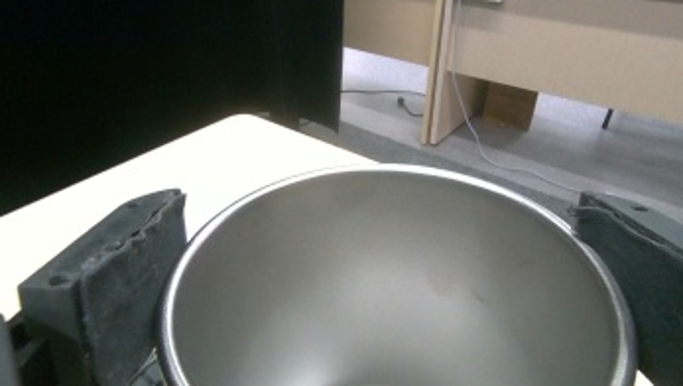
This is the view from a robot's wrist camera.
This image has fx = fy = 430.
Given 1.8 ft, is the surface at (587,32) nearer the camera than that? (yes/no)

no

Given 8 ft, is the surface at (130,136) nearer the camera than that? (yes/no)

yes

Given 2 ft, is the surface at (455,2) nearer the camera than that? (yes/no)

no

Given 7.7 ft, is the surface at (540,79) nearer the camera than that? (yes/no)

yes

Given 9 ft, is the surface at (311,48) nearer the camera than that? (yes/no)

yes

